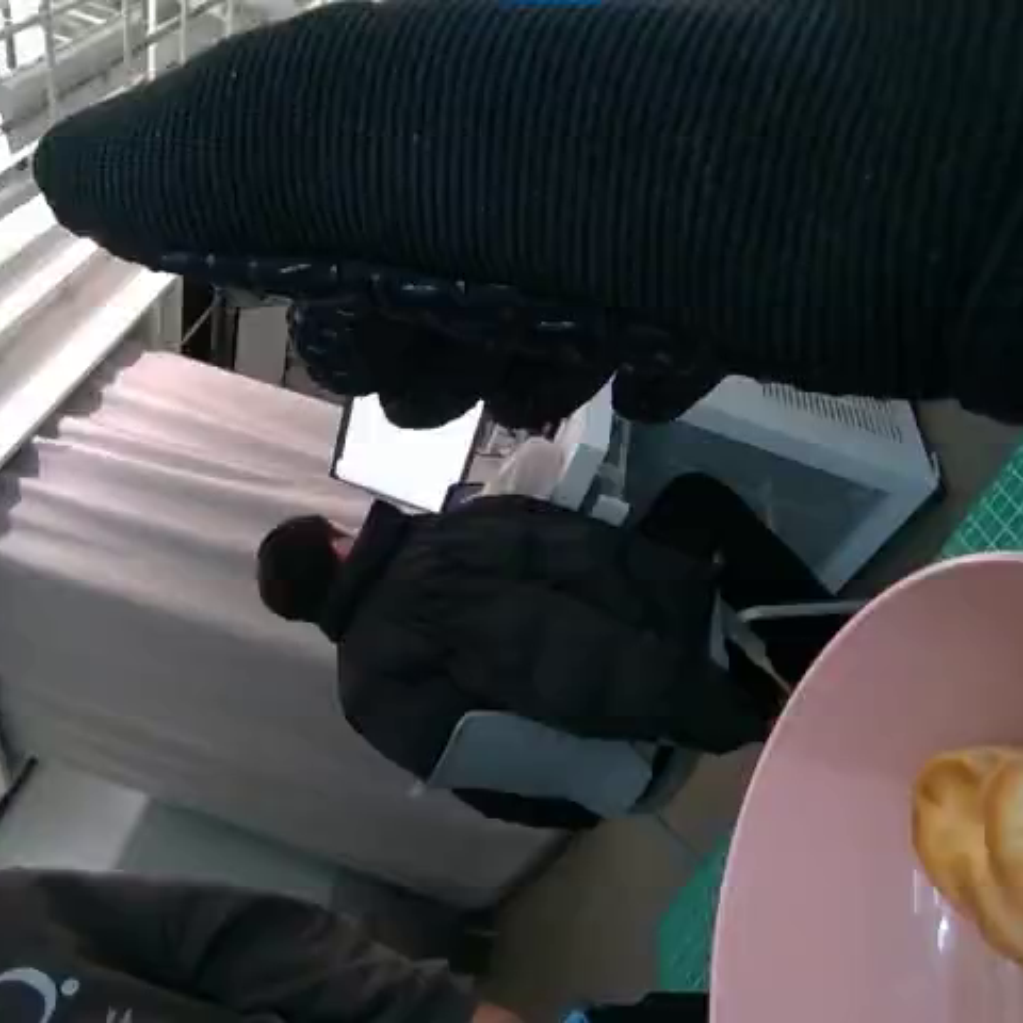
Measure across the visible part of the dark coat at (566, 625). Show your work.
Real size ≈ 55.9 cm
Endpoints: (339, 645), (711, 613)
Size in the image = √((711 - 339)² + (645 - 613)²) = 373 px
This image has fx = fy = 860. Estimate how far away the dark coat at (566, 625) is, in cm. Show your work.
Depth = focal length × real size / size in the image = 860 × 55.9 / 373 = 128.9 cm
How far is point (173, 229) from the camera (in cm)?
8.5
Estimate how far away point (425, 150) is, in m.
0.073
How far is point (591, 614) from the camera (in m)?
1.197
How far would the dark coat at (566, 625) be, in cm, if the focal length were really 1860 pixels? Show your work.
Depth = focal length × real size / size in the image = 1860 × 55.9 / 373 = 278.8 cm
